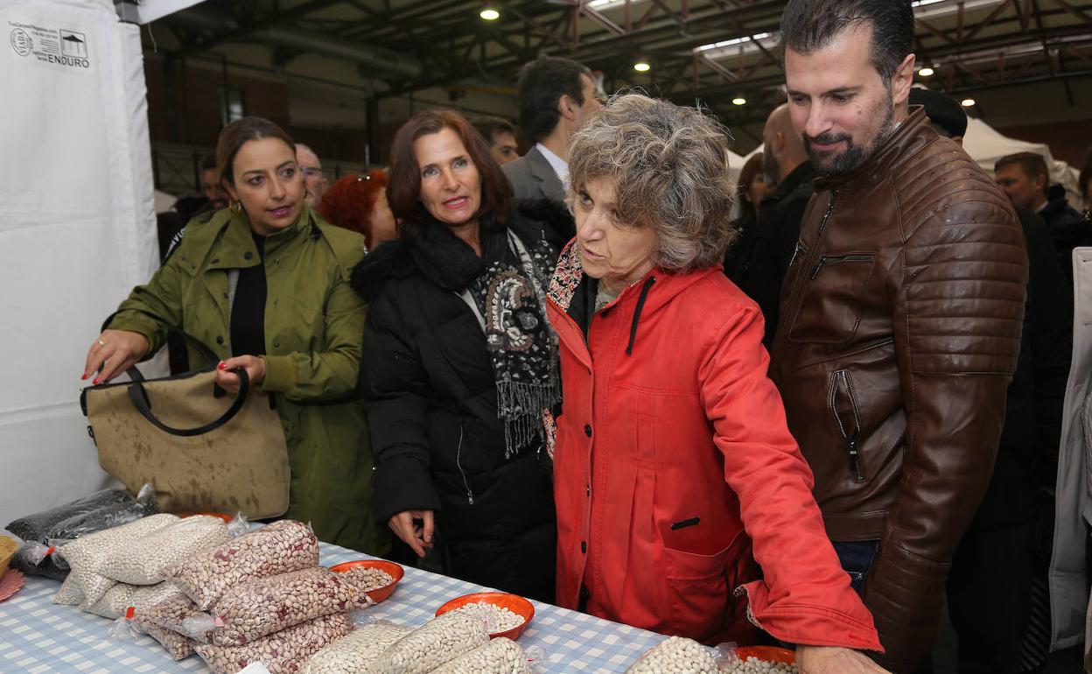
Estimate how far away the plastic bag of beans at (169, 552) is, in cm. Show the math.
Endpoints: (103, 575), (227, 524)
Actual size ≈ 23.5 cm
Size in pixels = sqrt((227 - 103)^2 + (575 - 524)^2) = 134 px
Focal length ≈ 740 px
Distance = focal length * actual size / size in pixels = 740 * 23.5 / 134 = 129.8 cm
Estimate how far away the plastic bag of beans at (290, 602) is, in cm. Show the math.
Endpoints: (211, 641), (366, 594)
Actual size ≈ 24.2 cm
Size in pixels = sqrt((366 - 211)^2 + (641 - 594)^2) = 162 px
Distance = focal length * actual size / size in pixels = 740 * 24.2 / 162 = 110.5 cm
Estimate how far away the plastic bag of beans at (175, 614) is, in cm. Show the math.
Endpoints: (142, 608), (215, 628)
Actual size ≈ 11.9 cm
Size in pixels = sqrt((215 - 142)^2 + (628 - 608)^2) = 76 px
Distance = focal length * actual size / size in pixels = 740 * 11.9 / 76 = 115.9 cm
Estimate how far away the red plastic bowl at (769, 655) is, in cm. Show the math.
Endpoints: (735, 649), (795, 656)
Actual size ≈ 8.7 cm
Size in pixels = sqrt((795 - 735)^2 + (656 - 649)^2) = 60 px
Distance = focal length * actual size / size in pixels = 740 * 8.7 / 60 = 107.3 cm
